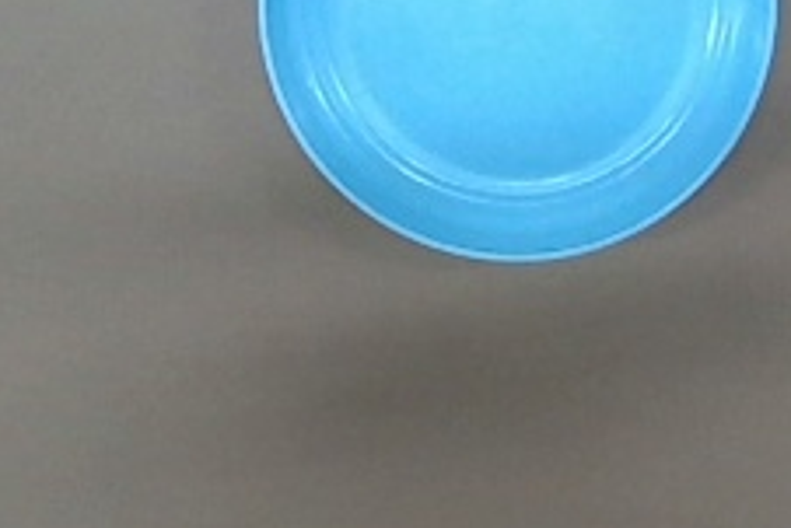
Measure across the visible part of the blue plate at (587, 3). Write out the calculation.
Real size ≈ 19.7 cm
Opposite edges: (260, 3), (775, 3)
Size in the image = 775 − 260 = 515 px
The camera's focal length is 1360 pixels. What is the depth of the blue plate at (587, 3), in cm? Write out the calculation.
Distance = focal length × real size / size in the image = 1360 × 19.7 / 515 = 52.0 cm
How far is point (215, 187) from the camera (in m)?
0.56
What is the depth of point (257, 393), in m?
0.58
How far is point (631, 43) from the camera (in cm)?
53.7
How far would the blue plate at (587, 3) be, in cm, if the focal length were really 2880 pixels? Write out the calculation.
Distance = focal length × real size / size in the image = 2880 × 19.7 / 515 = 110.2 cm
